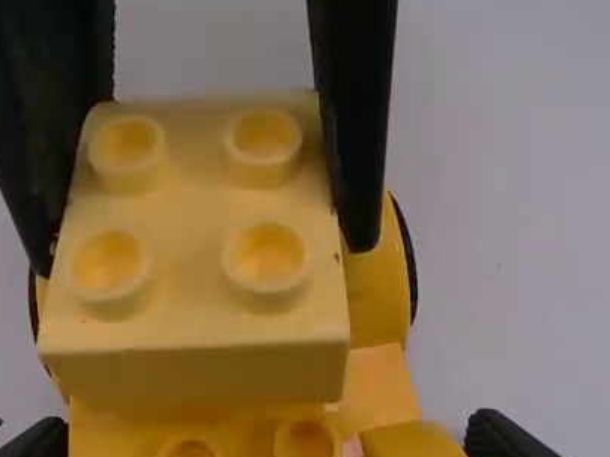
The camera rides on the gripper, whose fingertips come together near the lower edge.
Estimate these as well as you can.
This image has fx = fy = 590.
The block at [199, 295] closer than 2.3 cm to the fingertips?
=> Nope
